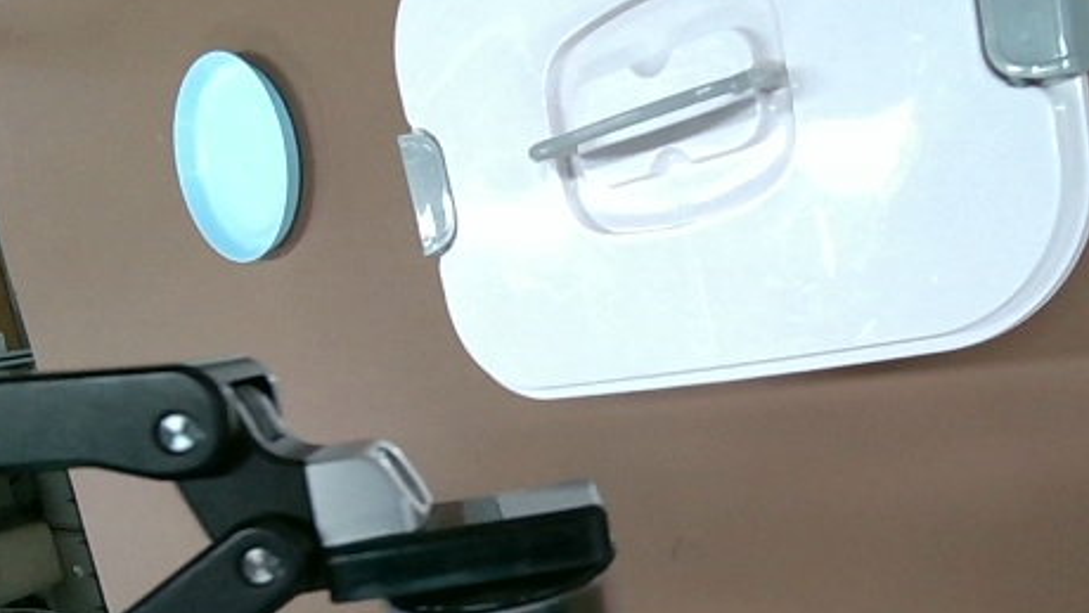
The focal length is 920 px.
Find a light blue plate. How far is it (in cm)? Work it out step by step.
Position in the image: (233, 126)
Edges: (219, 53), (254, 259)
Apparent size = √((254 - 219)² + (259 - 53)²) = 209 px
Real size ≈ 18.2 cm
Distance from the camera = focal length × real size / apparent size = 920 × 18.2 / 209 = 80.1 cm
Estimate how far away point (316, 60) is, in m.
0.759
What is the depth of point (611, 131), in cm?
41.1
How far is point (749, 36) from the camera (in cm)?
36.8
